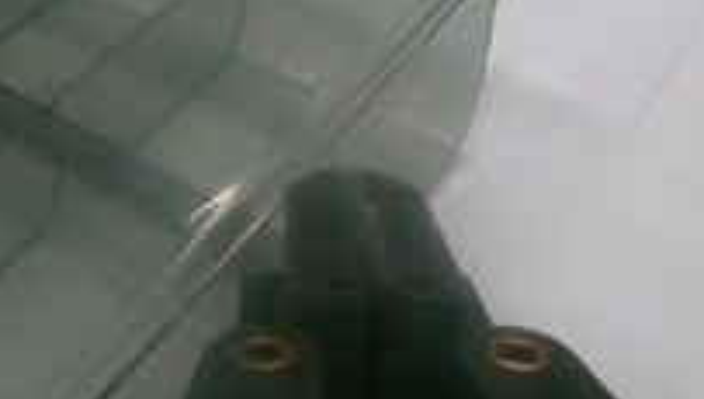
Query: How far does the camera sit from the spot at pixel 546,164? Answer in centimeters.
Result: Maybe 15.9 cm.
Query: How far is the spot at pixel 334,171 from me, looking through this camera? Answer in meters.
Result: 0.113 m, roughly.
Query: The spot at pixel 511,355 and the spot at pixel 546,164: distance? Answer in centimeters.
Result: Around 9.1 cm, point to point.
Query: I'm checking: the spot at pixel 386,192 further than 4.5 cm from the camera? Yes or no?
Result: yes
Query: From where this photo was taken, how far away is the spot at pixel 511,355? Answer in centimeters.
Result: Around 7.5 cm.
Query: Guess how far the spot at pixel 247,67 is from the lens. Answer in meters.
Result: Somewhere near 0.180 m.
